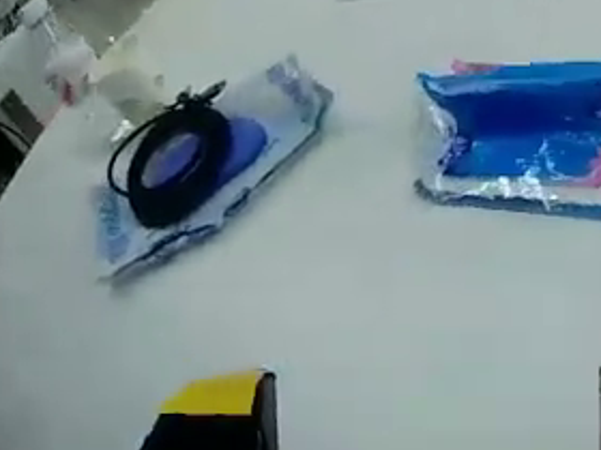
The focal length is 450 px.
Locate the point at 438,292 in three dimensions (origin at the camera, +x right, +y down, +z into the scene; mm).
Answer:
(65, 33, 209)

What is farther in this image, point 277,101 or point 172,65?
point 172,65

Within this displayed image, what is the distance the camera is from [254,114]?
34.4cm

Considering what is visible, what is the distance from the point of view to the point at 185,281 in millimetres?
294

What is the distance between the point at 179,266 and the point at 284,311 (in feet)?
0.319

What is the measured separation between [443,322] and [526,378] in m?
0.048

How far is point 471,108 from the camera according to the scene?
229mm

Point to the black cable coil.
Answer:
[181,151]

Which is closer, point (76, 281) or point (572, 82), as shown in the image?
point (572, 82)

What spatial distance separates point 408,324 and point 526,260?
0.212ft

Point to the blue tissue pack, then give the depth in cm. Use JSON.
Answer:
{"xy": [541, 133], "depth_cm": 21.6}

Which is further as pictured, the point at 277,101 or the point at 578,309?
the point at 277,101

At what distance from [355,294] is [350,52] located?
0.728 feet

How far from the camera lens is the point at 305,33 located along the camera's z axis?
1.360 ft

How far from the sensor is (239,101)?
361 millimetres

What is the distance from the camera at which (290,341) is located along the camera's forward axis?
233 millimetres

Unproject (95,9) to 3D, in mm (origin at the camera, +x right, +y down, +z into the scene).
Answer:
(-2412, -2194, 4228)

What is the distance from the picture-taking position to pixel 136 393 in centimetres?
26.3

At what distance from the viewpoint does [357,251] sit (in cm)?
24.5
